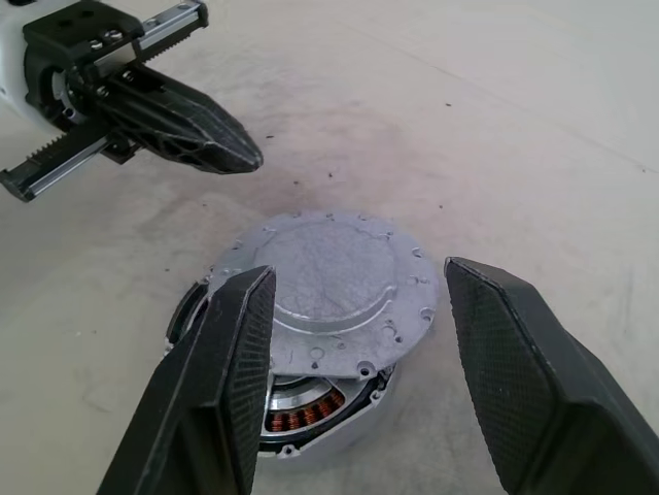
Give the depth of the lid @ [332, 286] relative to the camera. 5.6 inches.
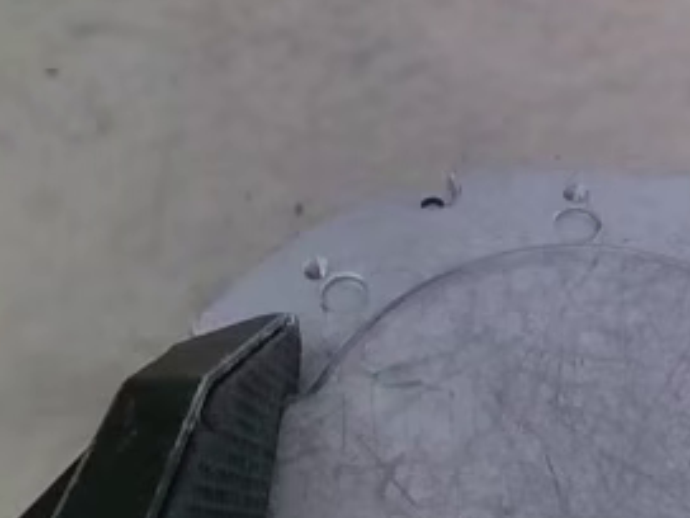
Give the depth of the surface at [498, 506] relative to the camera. 3.5 inches.
